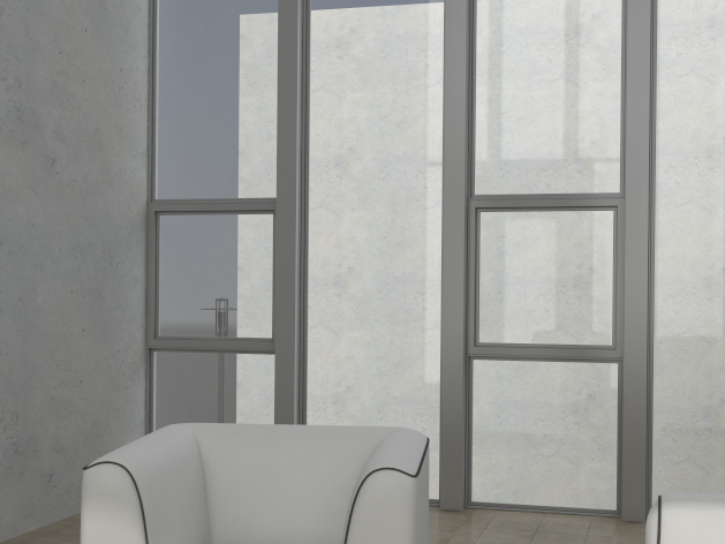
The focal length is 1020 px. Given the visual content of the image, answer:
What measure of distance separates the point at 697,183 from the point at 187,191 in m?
2.75

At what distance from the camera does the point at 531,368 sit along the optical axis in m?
5.22

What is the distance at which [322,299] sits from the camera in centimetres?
554

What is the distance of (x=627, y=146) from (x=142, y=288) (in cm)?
273

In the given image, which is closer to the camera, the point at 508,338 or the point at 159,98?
the point at 508,338

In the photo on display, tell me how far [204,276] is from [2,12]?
179cm

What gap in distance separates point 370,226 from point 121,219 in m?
1.33

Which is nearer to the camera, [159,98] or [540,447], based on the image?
[540,447]

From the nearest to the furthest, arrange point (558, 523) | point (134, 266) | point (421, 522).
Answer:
1. point (421, 522)
2. point (558, 523)
3. point (134, 266)

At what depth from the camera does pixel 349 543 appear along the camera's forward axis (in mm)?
2404

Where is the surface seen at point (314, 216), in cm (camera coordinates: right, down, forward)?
(-26, -30, 557)

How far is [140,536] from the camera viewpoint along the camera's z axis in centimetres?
246

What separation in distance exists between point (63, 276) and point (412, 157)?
73.4 inches

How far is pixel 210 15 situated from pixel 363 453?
3531 mm

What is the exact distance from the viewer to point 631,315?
4.97 meters

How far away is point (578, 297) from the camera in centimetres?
516

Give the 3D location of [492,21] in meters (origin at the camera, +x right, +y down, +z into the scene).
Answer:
(0.68, -1.30, 5.32)

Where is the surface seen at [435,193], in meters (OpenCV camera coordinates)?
(0.38, -0.41, 5.38)

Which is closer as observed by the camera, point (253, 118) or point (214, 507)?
point (214, 507)

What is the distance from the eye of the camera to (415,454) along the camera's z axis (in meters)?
2.63

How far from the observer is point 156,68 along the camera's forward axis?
230 inches

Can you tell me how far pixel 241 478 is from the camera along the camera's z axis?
9.69 ft

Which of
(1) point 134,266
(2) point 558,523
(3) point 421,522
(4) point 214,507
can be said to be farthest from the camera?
(1) point 134,266
